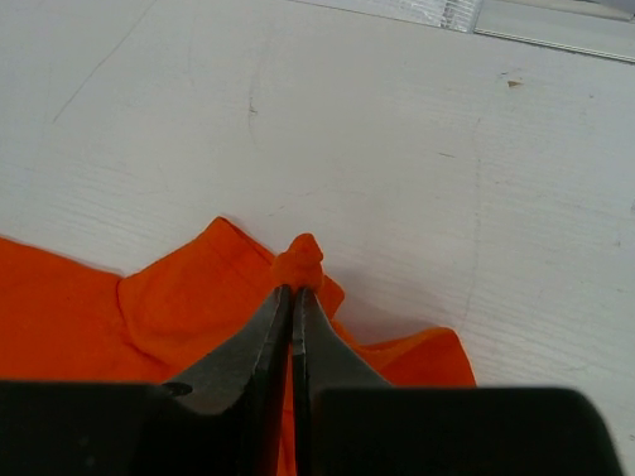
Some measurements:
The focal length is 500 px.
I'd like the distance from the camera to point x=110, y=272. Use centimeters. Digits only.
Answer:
26.5
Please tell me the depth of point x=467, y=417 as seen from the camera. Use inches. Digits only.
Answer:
1.3
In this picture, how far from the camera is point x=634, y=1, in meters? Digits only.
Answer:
0.257
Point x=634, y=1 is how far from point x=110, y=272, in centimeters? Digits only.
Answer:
31.0
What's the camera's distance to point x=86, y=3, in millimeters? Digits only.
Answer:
298
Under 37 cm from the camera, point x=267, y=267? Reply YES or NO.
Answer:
YES
